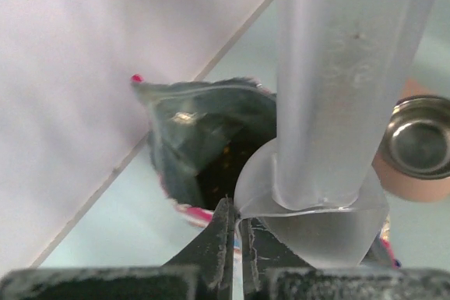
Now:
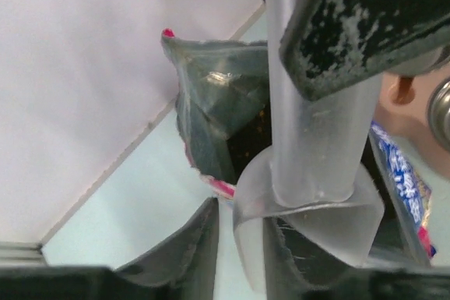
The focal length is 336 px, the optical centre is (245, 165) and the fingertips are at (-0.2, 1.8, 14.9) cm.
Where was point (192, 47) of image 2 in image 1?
[160, 90]
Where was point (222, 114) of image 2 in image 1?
[190, 150]
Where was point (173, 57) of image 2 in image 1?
[142, 100]
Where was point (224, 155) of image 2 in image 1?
[194, 190]
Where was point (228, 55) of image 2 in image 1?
[194, 96]
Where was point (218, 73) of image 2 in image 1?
[185, 113]
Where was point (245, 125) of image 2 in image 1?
[212, 162]
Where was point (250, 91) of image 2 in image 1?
[215, 129]
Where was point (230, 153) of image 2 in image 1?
[199, 188]
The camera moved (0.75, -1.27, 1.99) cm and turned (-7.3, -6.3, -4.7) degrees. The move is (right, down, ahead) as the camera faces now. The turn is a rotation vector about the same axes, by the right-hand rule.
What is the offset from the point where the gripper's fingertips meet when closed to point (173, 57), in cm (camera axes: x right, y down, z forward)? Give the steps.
Same point in image 1: (142, 100)
Lens distortion: small
With the camera's turn undone = (142, 100) rotated by (7.3, 6.3, 4.7) degrees = (186, 50)
Disparity in x = 186 - 173 = 13 px
Pixels from centre = 186 - 245 = -59 px
Depth = (focal length · move right - pixels from centre · move ahead) / disparity = (336 · 0.75 - (-59) · 1.99) / 13 = (252 - (-117.41)) / 13 = 369.41 / 13 = 28.4 cm
Right of the camera = (x - centre x) · depth / focal length = (173 - 245) · 28.4 / 336 = -6.1 cm
Down from the camera = (y - centre y) · depth / focal length = (57 - 165) · 28.4 / 336 = -9.1 cm
From the fingertips = (right, down, depth) - fingertips = (-6.1, -9.1, 28.4) - (-0.2, 1.8, 14.9) = (-5.9, -10.9, 13.5) cm
Between the fingers? no
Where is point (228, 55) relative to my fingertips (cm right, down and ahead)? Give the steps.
Same point in image 1: (194, 96)
Lens distortion: small, but the parallax is too slight for a reliable depth
Estimated depth ≈ 29.2 cm
Right of the camera = (x - centre x) · depth / focal length = (228 - 245) · 29.2 / 336 = -1.5 cm
Down from the camera = (y - centre y) · depth / focal length = (55 - 165) · 29.2 / 336 = -9.6 cm
From the fingertips = (right, down, depth) - fingertips = (-1.5, -9.6, 29.2) - (-0.2, 1.8, 14.9) = (-1.3, -11.4, 14.3) cm
Between the fingers? no
